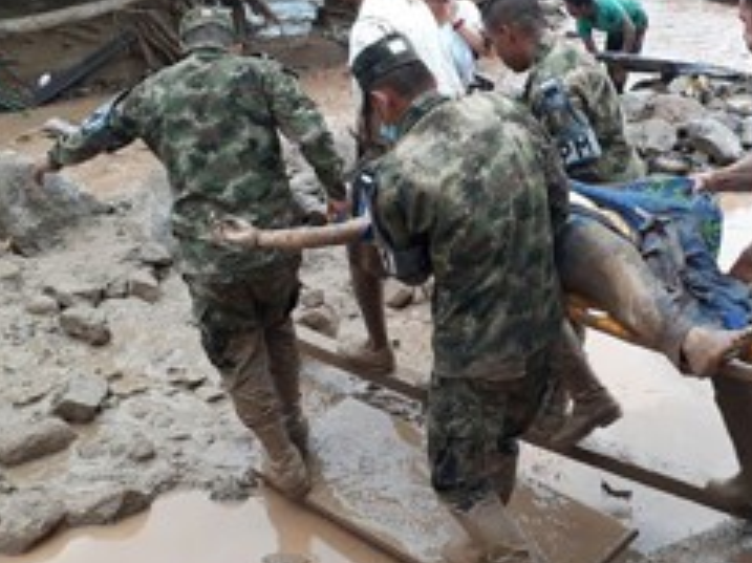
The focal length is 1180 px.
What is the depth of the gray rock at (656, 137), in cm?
839.1
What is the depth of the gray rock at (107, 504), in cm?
423.0
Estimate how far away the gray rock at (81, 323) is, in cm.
549.6
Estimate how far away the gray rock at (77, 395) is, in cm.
485.7
